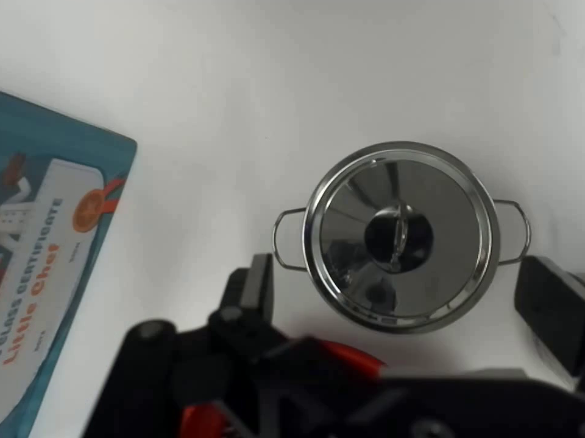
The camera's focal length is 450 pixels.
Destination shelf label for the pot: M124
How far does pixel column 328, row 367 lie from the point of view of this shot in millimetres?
90
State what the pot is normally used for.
cooking food
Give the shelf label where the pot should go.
M124
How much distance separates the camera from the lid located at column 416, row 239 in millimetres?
234
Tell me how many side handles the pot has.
The pot has two side handles.
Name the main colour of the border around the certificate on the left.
teal blue
